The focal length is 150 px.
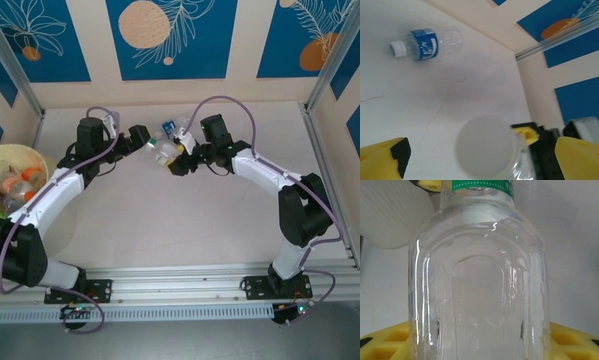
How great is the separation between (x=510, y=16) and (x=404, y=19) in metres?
0.36

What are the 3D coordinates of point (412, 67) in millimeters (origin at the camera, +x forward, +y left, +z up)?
(328, 151, 51)

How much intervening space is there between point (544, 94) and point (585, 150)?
2.447 ft

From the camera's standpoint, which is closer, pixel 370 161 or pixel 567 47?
pixel 370 161

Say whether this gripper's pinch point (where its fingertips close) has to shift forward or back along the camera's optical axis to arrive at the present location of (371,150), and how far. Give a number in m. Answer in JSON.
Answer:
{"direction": "back", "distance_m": 0.020}

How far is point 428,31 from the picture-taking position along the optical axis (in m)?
0.31

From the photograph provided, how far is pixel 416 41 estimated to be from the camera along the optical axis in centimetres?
29.3

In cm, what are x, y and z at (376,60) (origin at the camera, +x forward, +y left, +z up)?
(27.5, 19.6, 5.5)

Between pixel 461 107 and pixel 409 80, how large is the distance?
15.1cm

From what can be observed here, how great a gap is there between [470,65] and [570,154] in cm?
43.0

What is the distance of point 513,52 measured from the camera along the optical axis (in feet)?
2.62

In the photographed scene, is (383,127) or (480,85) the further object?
(480,85)

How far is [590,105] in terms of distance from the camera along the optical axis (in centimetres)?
63.2

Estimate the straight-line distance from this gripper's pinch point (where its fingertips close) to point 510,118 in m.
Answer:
0.51

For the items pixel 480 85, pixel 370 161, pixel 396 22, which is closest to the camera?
pixel 370 161

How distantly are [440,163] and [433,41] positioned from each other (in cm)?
26.2

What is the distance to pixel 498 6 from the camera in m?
0.48

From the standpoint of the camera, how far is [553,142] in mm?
197

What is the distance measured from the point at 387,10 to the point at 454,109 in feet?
0.89

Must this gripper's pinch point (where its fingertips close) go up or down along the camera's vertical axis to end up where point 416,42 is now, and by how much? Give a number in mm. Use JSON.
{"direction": "up", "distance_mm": 129}

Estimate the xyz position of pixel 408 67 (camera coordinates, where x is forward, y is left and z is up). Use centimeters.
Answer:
(32.0, 15.5, 4.7)

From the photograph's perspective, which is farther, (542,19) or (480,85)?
(542,19)

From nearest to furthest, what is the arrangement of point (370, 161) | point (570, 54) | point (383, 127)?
point (370, 161) → point (383, 127) → point (570, 54)

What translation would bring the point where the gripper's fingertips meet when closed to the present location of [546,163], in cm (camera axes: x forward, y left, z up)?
(10.4, -9.0, -6.5)

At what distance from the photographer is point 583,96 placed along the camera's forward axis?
2.134 ft

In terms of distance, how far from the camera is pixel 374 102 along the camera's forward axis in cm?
25.4

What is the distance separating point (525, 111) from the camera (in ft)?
2.29
